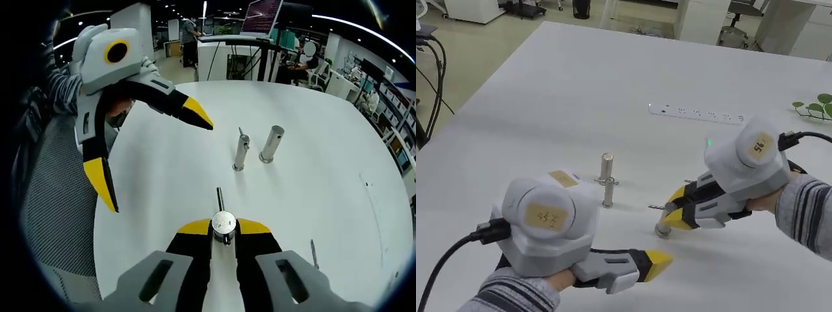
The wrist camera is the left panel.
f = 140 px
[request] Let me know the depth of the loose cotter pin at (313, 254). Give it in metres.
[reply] It's about 0.122 metres away.
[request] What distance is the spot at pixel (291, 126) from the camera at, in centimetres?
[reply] Estimated at 28.3 centimetres.
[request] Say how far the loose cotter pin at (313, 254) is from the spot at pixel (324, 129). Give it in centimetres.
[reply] roughly 31.7 centimetres
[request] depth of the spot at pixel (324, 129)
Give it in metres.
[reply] 0.289 metres.
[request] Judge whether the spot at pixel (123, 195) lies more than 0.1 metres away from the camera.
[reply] Yes
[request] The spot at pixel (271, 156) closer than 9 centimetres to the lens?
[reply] No
